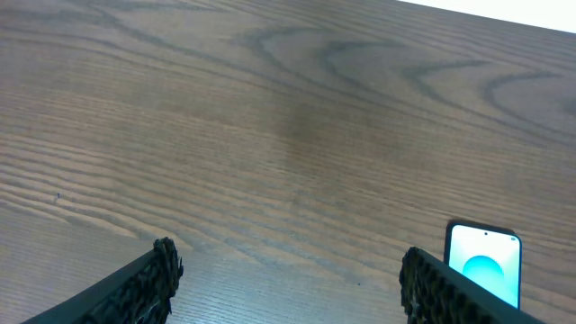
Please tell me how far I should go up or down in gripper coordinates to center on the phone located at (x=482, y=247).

139 mm down

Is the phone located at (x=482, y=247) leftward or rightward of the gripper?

right

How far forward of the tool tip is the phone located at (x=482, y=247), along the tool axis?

~161 mm

